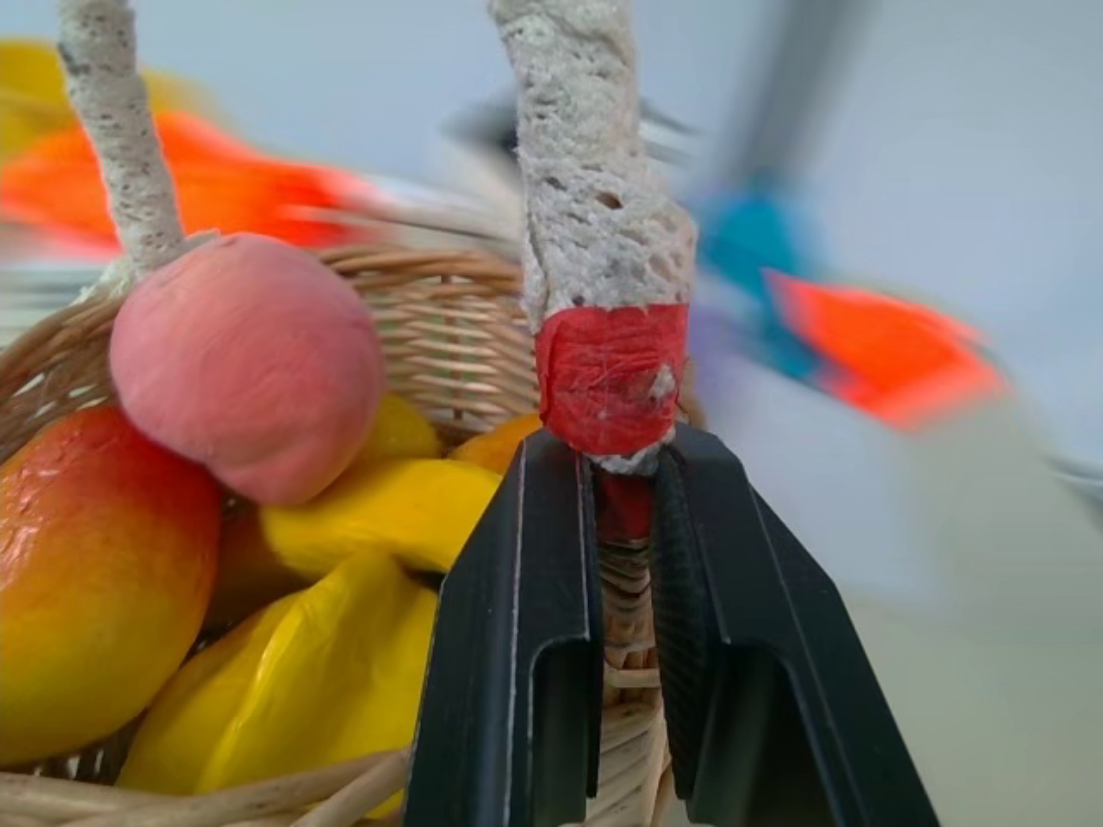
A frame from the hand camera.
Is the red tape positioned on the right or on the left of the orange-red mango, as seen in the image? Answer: right
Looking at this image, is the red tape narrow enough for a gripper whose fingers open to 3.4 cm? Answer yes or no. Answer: yes
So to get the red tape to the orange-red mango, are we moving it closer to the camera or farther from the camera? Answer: farther
